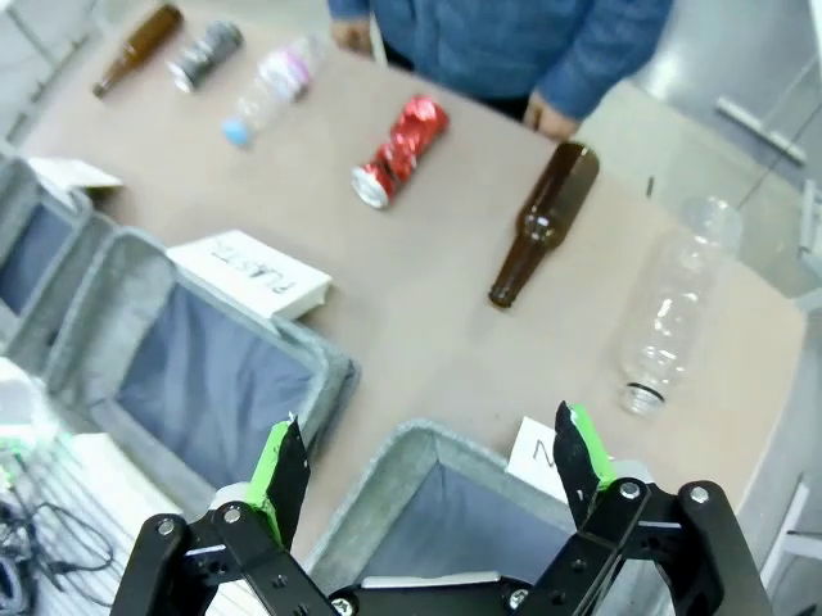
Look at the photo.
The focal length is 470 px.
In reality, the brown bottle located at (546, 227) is 5 centimetres wide.
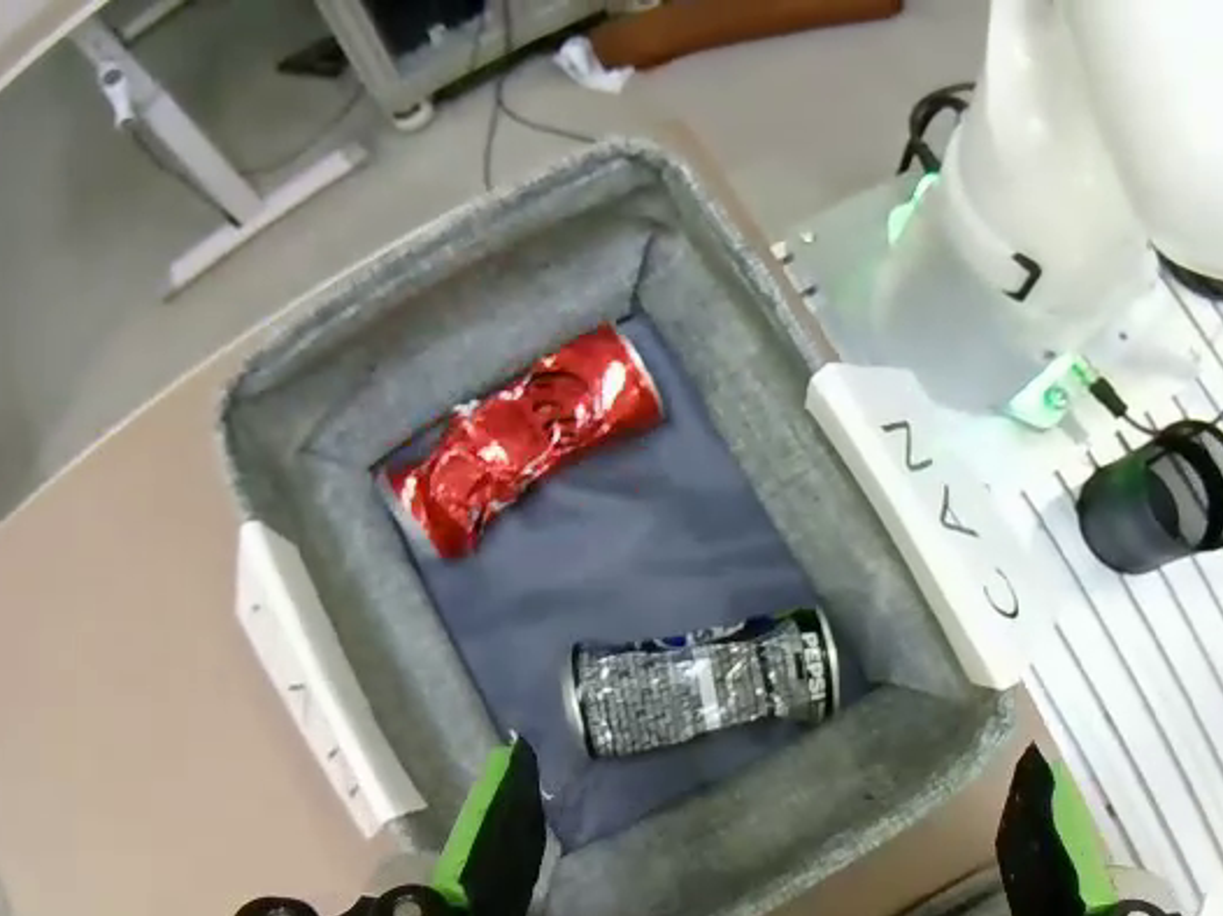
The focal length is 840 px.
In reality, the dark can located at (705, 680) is 4 centimetres wide.
